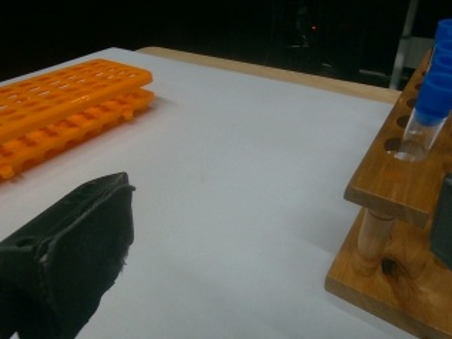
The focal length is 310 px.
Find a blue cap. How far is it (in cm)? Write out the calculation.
Pixel: (444, 86)
Edges: (424, 124), (449, 74)
Size in pixels = √((449 - 424)² + (124 - 74)²) = 56 px
Physical size ≈ 2.3 cm
Distance = focal length · physical size / size in pixels = 310 · 2.3 / 56 = 12.7 cm
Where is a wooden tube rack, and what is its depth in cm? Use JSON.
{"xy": [401, 285], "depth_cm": 17.5}
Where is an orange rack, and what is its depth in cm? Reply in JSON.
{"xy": [17, 123], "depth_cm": 28.6}
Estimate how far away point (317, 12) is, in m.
1.95
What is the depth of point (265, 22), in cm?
150.0
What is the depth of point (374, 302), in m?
0.17
